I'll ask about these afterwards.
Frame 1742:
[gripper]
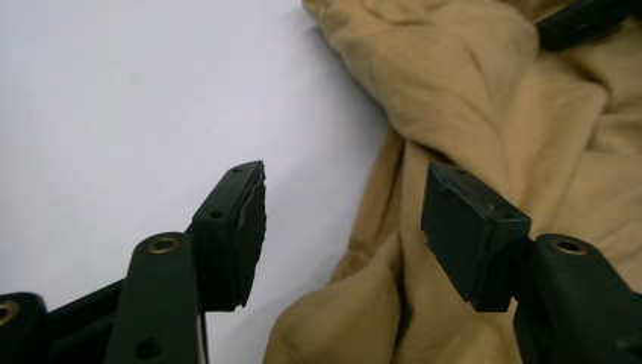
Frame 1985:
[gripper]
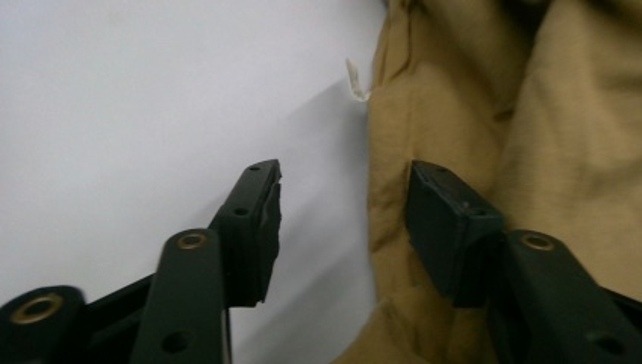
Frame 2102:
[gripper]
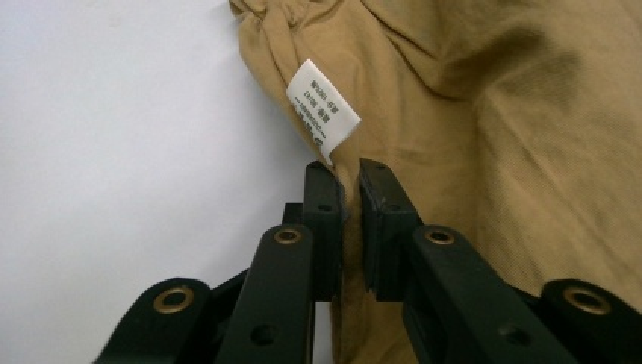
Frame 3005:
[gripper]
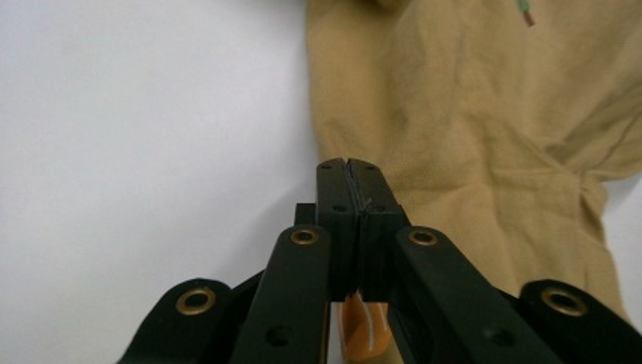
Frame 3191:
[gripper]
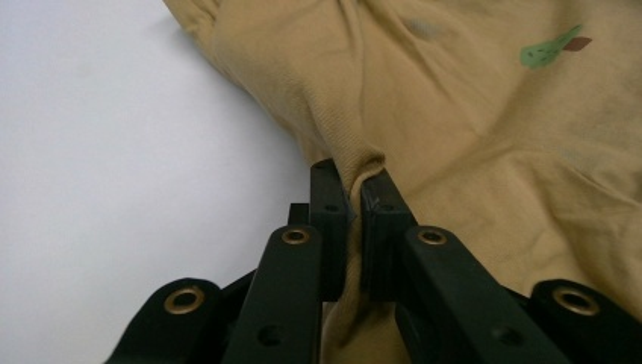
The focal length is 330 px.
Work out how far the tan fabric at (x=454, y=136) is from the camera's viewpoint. 15.1 centimeters
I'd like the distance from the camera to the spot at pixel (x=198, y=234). 12.6 centimeters
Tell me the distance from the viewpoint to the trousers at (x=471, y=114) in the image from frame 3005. 15.5 centimeters
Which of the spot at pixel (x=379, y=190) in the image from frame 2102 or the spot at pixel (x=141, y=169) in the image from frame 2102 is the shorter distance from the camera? the spot at pixel (x=379, y=190) in the image from frame 2102
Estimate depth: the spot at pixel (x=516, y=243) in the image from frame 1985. 6.9 centimeters
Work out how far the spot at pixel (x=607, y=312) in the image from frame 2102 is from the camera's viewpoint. 5.6 centimeters
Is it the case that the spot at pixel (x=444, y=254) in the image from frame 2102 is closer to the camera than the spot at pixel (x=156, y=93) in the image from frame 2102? yes
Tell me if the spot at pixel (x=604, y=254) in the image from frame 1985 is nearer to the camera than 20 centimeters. yes
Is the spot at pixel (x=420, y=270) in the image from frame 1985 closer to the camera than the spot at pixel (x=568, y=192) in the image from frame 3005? yes
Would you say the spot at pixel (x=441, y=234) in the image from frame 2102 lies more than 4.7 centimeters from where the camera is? yes
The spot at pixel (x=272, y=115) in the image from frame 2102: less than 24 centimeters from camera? yes
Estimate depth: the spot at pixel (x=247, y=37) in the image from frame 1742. 22.6 centimeters
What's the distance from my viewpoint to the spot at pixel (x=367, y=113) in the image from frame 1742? 19.6 centimeters
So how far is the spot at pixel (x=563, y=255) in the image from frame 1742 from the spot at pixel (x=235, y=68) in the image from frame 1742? 19.9 centimeters
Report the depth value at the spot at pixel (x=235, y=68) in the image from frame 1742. 21.1 centimeters
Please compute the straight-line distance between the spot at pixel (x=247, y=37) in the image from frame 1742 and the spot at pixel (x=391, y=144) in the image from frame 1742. 12.9 centimeters
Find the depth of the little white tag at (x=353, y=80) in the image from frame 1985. 14.7 centimeters
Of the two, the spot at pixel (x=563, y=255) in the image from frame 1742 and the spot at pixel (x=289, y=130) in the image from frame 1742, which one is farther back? the spot at pixel (x=289, y=130) in the image from frame 1742
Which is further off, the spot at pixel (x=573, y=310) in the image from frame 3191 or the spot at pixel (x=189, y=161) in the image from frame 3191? the spot at pixel (x=189, y=161) in the image from frame 3191
